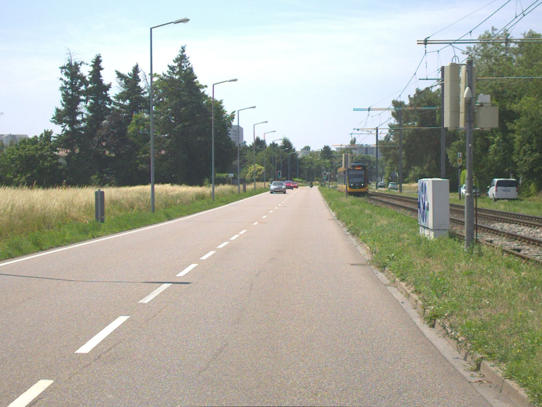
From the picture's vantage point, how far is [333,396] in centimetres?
853

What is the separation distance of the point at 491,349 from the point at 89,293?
25.1 ft

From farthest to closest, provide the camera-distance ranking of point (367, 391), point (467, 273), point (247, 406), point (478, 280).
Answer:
point (467, 273), point (478, 280), point (367, 391), point (247, 406)

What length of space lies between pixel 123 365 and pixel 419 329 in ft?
12.9

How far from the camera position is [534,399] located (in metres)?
7.92

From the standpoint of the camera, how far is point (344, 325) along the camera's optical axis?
13.0 m

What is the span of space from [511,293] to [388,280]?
6.55m

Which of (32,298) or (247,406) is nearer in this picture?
(247,406)

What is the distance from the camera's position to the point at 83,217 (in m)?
38.6

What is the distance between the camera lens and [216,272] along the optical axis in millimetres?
20223

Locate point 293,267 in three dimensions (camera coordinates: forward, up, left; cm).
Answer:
(2135, -117, -42)

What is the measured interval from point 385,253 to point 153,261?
4.86 m

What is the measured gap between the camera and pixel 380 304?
15.2m

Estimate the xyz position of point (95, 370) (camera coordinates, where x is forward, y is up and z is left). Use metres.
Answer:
(9.47, -1.35, 1.43)

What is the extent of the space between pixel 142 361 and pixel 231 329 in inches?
95.7

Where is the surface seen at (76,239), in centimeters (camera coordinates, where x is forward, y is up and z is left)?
(2948, -92, 495)

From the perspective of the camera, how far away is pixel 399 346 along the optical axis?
11316mm

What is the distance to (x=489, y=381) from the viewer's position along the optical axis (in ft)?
30.5

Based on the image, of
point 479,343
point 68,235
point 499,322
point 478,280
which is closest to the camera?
point 479,343

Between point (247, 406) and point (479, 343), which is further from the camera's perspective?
point (479, 343)

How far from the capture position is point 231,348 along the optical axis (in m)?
10.9

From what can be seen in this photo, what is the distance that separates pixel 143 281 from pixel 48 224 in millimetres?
14881

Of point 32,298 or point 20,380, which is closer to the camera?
point 20,380
